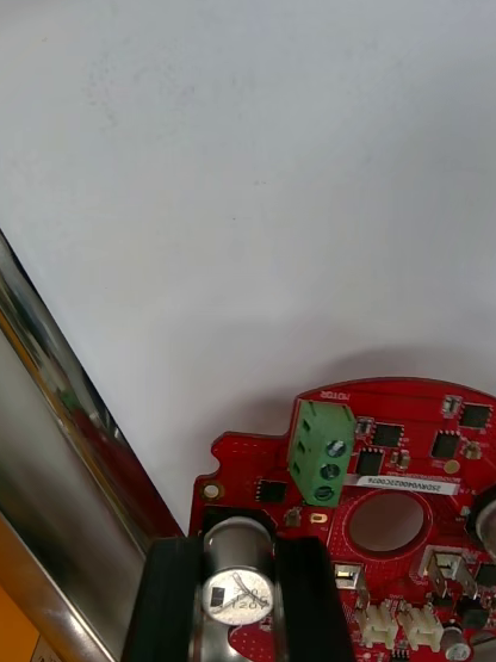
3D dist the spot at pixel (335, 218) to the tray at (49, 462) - 0.096 m
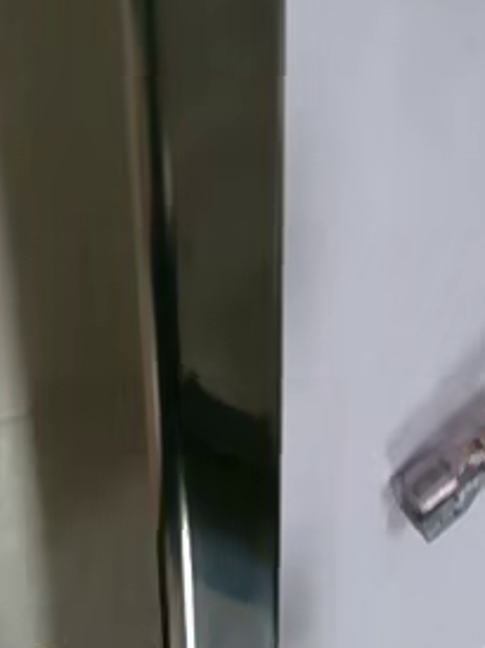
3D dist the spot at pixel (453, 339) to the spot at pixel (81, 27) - 0.073 m
